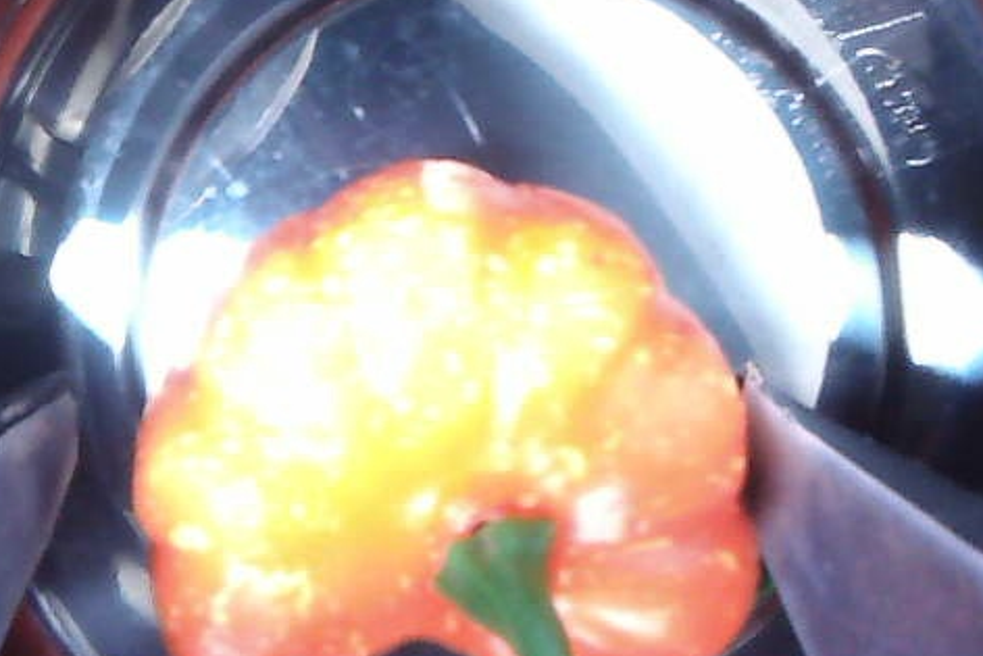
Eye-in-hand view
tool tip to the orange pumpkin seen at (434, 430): 3.6 centimeters
